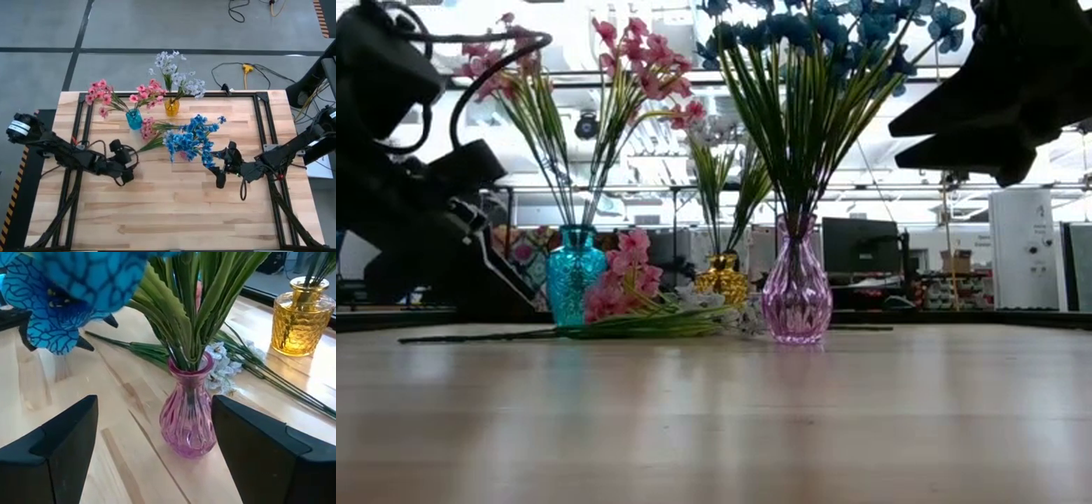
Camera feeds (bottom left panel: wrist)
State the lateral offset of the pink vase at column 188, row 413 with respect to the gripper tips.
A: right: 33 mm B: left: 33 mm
A: right: 33 mm
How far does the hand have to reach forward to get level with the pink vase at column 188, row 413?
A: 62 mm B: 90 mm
B: 90 mm
